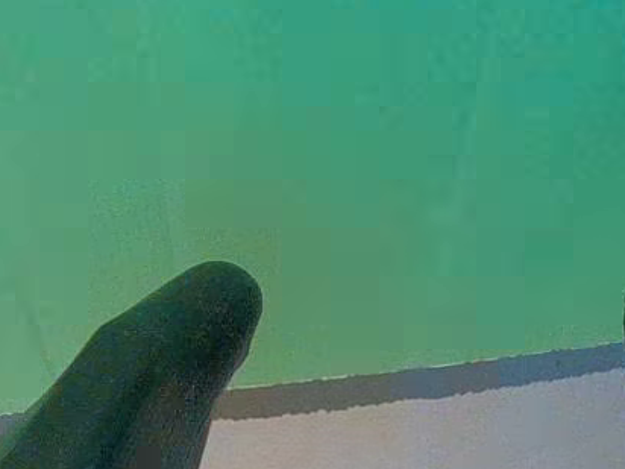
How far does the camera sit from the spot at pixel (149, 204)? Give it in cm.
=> Around 16.4 cm.
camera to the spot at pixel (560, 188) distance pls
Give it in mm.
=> About 193 mm from the camera.
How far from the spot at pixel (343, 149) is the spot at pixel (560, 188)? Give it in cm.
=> It comes to 7.7 cm.
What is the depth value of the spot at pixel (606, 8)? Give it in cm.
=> Its depth is about 15.3 cm.
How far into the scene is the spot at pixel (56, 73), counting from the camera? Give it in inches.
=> The spot at pixel (56, 73) sits about 5.4 in away.
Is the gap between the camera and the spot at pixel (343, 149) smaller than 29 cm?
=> Yes.
